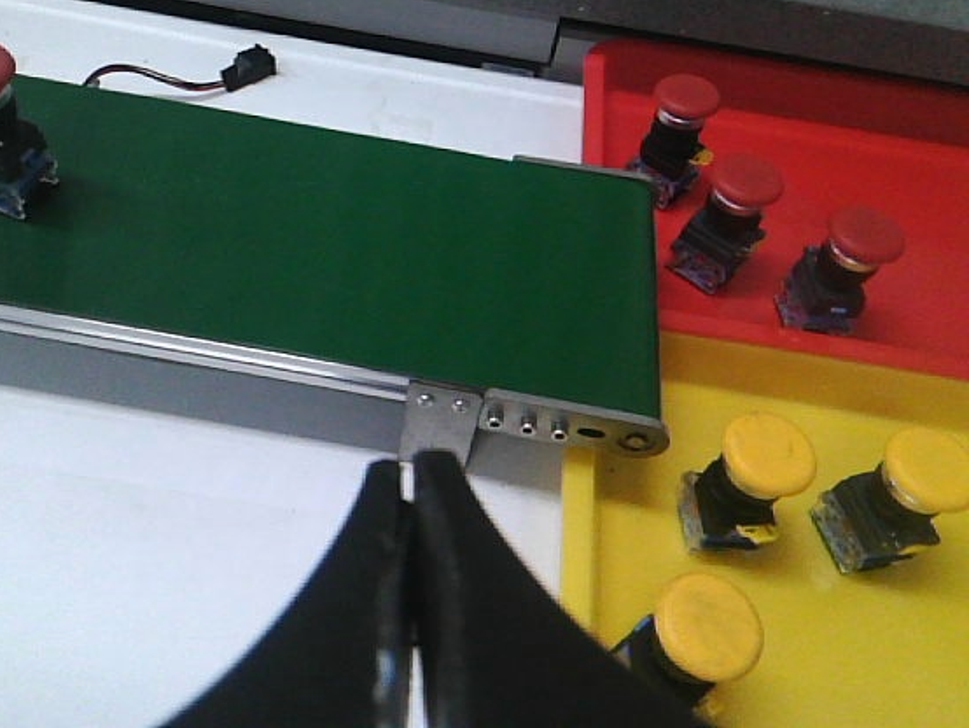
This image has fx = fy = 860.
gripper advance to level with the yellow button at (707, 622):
6 inches.
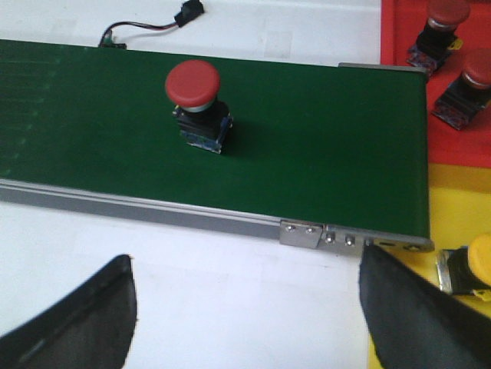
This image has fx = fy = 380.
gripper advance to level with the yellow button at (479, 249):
5 inches.
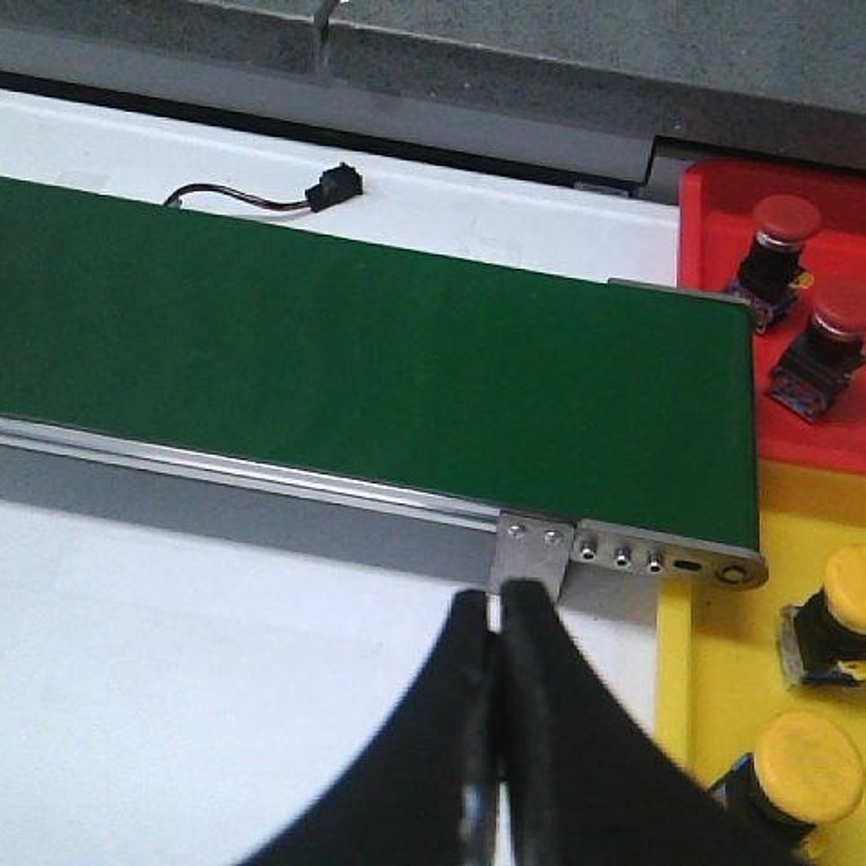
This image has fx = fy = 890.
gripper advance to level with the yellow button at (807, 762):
6 inches.
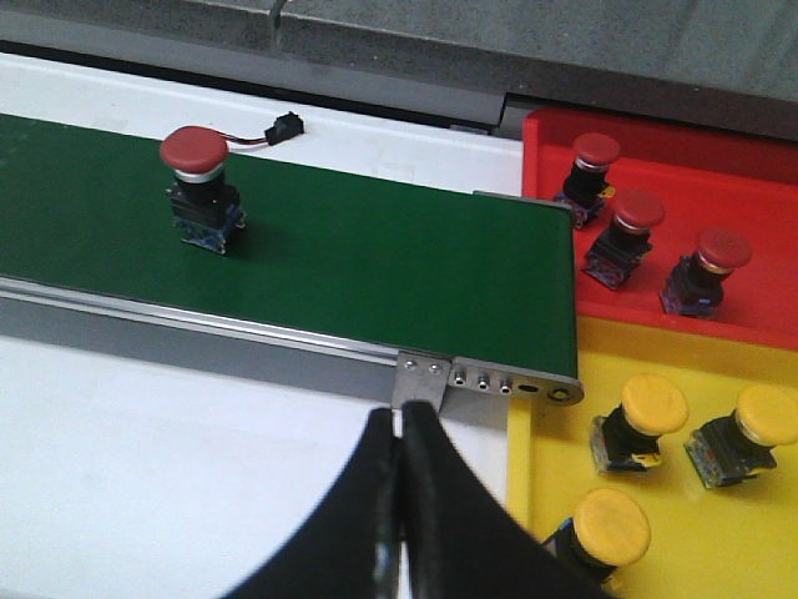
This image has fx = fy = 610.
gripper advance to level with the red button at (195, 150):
10 inches.
